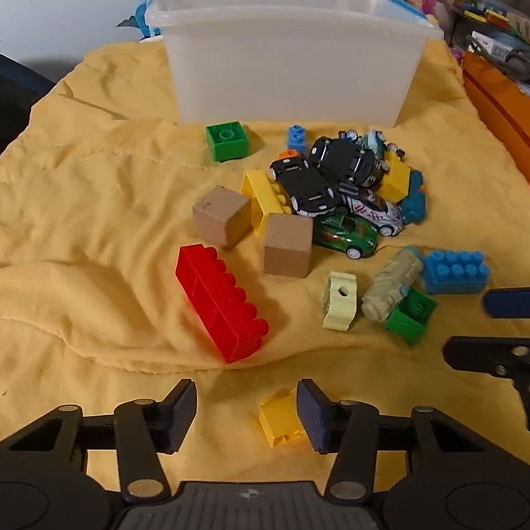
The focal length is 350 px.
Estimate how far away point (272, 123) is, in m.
0.306
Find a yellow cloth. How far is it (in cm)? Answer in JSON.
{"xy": [39, 258], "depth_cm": 23.9}
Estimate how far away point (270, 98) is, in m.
0.291
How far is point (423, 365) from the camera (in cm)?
19.2
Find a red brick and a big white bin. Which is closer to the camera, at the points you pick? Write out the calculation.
Red brick: pixel (221, 302), depth ~ 19.2 cm
Big white bin: pixel (292, 70), depth ~ 26.2 cm
Depths: 19.2 < 26.2
Answer: red brick
